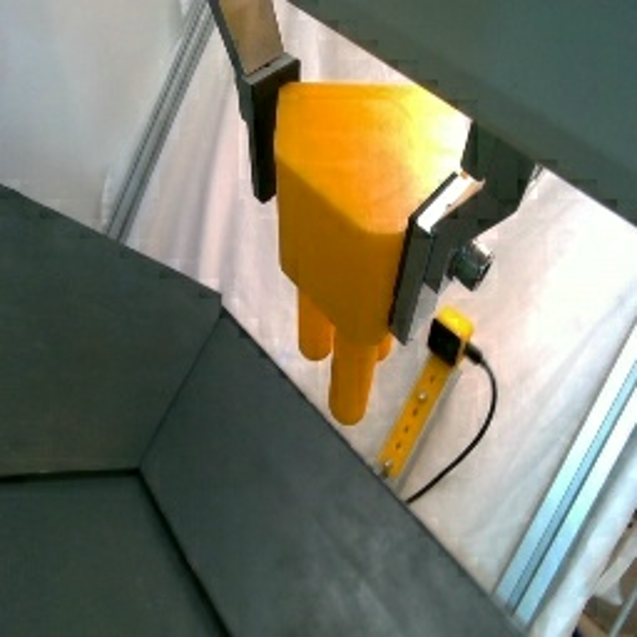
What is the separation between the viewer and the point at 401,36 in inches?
2.91

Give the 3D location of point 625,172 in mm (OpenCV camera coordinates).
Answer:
(47, -17, 58)

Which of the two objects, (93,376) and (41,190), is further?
(41,190)

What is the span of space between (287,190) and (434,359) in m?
0.415

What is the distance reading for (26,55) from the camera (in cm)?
75.6

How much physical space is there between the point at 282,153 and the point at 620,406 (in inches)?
17.76

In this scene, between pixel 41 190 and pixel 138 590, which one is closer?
pixel 138 590

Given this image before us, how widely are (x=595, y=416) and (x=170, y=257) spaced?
774 millimetres

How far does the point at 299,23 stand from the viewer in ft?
2.679

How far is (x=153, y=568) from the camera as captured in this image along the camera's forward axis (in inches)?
14.83

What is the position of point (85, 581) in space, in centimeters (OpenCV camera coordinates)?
(-19.0, 16.4, 32.5)

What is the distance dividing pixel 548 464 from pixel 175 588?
42.8cm

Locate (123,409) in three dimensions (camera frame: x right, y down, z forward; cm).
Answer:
(-21.8, 7.7, 44.9)

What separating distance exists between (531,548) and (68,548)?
1.518ft

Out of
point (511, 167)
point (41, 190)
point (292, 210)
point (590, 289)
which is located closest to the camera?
point (511, 167)

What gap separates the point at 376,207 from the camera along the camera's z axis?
11.2 cm

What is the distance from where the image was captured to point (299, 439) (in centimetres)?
48.6

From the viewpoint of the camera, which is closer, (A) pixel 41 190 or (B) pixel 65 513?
(B) pixel 65 513

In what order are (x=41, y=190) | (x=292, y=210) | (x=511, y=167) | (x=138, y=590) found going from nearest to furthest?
1. (x=511, y=167)
2. (x=292, y=210)
3. (x=138, y=590)
4. (x=41, y=190)

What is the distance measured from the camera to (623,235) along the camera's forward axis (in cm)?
46.8

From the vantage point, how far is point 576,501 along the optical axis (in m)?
0.407

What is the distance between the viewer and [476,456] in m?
0.501

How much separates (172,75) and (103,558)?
2.760 feet
